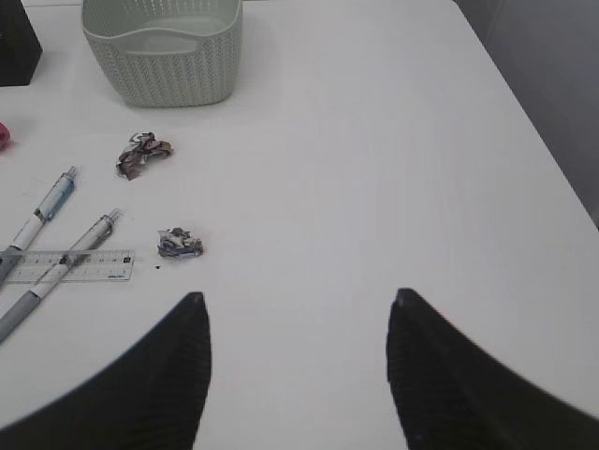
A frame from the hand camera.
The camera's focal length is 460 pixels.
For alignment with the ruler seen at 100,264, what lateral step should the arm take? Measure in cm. left: 15.6 cm
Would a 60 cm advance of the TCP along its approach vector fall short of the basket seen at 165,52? no
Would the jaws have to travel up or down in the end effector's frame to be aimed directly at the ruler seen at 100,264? down
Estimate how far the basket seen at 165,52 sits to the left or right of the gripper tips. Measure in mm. left: 117 mm
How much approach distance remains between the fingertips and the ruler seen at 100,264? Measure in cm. 22.8 cm
